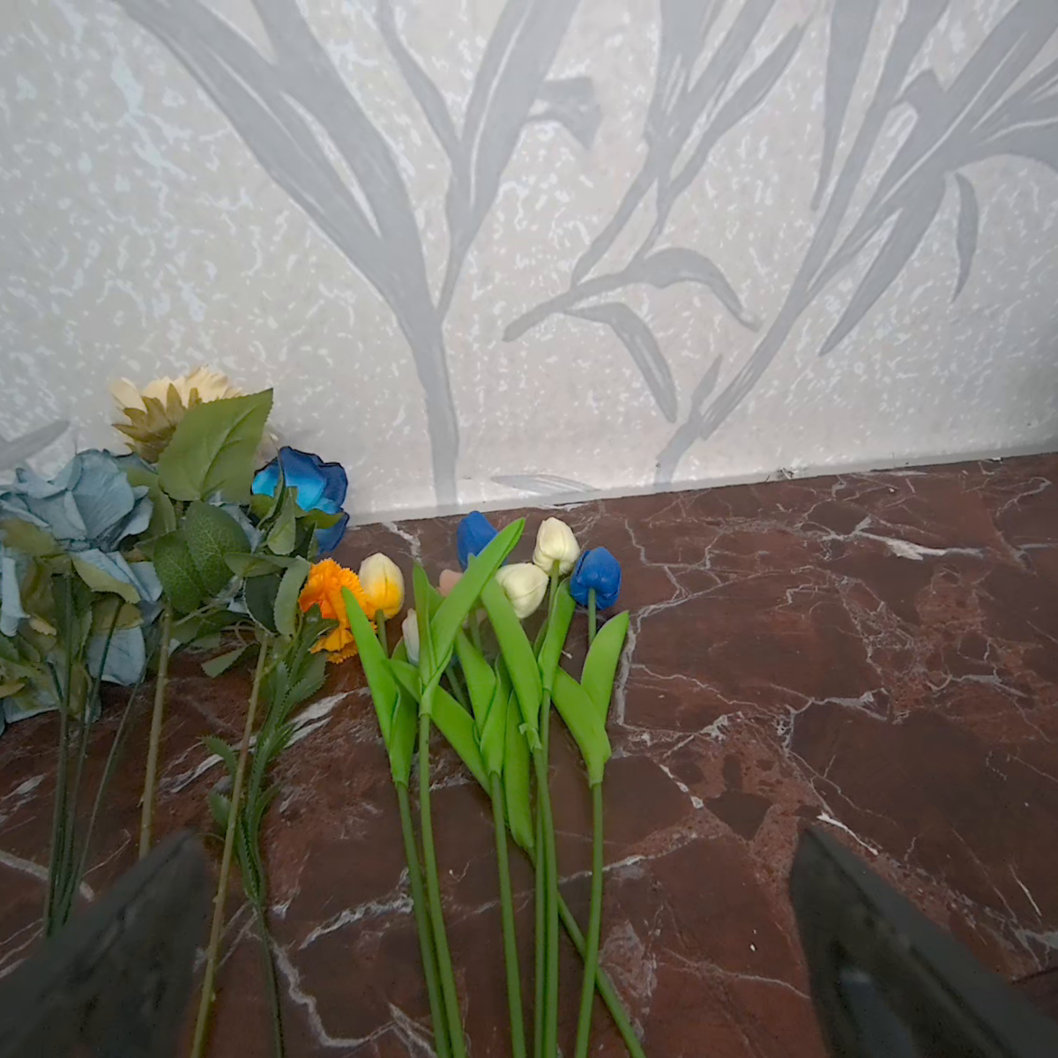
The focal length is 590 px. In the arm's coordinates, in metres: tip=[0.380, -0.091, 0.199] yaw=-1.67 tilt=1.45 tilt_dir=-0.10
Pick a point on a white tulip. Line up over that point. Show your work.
White tulip: pixel (555, 541)
Spot straight below the gripper: below the image
Error right in the image ≈ 0.043 m
Error up in the image ≈ 0.297 m
Image right, in the arm's axes = (cos(yaw), sin(yaw)) = (cos(-1.67), sin(-1.67)) = (-0.099, -0.995)
Image up, in the arm's axes = (-sin(yaw), cos(yaw)) = (0.995, -0.099)
Move = error right × image right + error up × image up = 0.043 × (-0.099, -0.995) + 0.297 × (0.995, -0.099) = (0.291, -0.072) m
New position = tip + move = (0.380, -0.091) + (0.291, -0.072) = (0.671, -0.163) m
Distance to move = √(0.291² + (-0.072)²) = 0.300 m
Lined up already (within 0.02 m)? 0.300 ≥ 0.02, so no
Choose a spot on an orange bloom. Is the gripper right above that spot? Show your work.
Orange bloom: pixel (326, 578)
Spot straight below the gripper: below the image
Error right in the image ≈ -0.104 m
Error up in the image ≈ 0.240 m
Image right, in the arm's axes = (cos(yaw), sin(yaw)) = (cos(-1.67), sin(-1.67)) = (-0.099, -0.995)
Image up, in the arm's axes = (-sin(yaw), cos(yaw)) = (0.995, -0.099)
Move = error right × image right + error up × image up = -0.104 × (-0.099, -0.995) + 0.240 × (0.995, -0.099) = (0.249, 0.080) m
New position = tip + move = (0.380, -0.091) + (0.249, 0.080) = (0.629, -0.011) m
Distance to move = √(0.249² + 0.080²) = 0.262 m
Lined up (within 0.02 m)? 0.262 ≥ 0.02, so no
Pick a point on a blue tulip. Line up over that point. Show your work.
Blue tulip: pixel (597, 575)
Spot straight below the gripper: below the image
Error right in the image ≈ 0.068 m
Error up in the image ≈ 0.263 m
Image right, in the arm's axes = (cos(yaw), sin(yaw)) = (cos(-1.67), sin(-1.67)) = (-0.099, -0.995)
Image up, in the arm's axes = (-sin(yaw), cos(yaw)) = (0.995, -0.099)
Move = error right × image right + error up × image up = 0.068 × (-0.099, -0.995) + 0.263 × (0.995, -0.099) = (0.255, -0.094) m
New position = tip + move = (0.380, -0.091) + (0.255, -0.094) = (0.635, -0.185) m
Distance to move = √(0.255² + (-0.094)²) = 0.272 m
Lined up already (within 0.02 m)? 0.272 ≥ 0.02, so no
